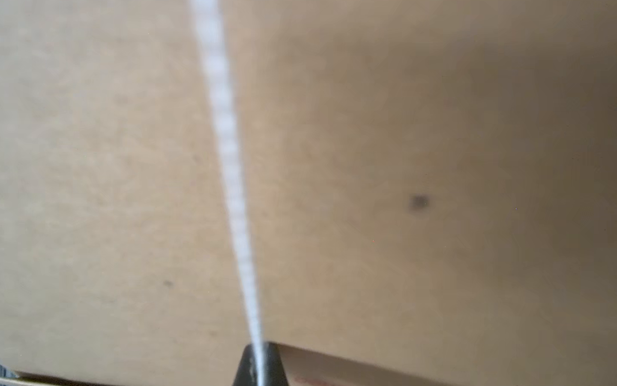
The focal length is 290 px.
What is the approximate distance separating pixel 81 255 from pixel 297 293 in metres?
0.062

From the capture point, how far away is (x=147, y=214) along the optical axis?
6.1cm

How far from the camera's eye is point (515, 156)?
5.1cm

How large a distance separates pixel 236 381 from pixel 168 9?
3.11 inches

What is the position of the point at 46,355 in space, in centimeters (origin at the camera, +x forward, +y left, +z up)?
(12.7, 13.4, -7.8)

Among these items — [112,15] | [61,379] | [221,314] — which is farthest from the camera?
[61,379]

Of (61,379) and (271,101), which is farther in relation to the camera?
(61,379)

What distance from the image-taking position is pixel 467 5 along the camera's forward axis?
41 millimetres

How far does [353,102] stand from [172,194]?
0.128ft

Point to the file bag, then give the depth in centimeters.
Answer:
(46, 146), 5.2 centimeters

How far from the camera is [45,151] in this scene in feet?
0.172

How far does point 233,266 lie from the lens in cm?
7.1

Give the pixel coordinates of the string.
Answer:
(225, 124)

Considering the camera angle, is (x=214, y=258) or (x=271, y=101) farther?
(x=214, y=258)

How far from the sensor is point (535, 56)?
44 millimetres

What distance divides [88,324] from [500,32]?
0.463ft

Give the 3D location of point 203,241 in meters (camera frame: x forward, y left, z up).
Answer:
(0.066, 0.025, -0.011)

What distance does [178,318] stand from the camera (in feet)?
0.294

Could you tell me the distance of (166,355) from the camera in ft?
0.360
